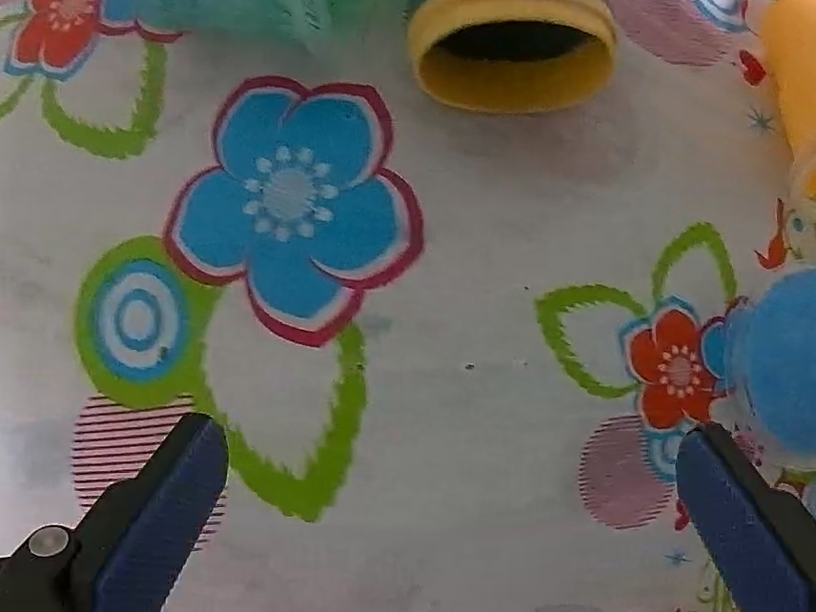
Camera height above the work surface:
18 cm
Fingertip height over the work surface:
5 cm
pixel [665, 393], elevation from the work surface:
0 cm
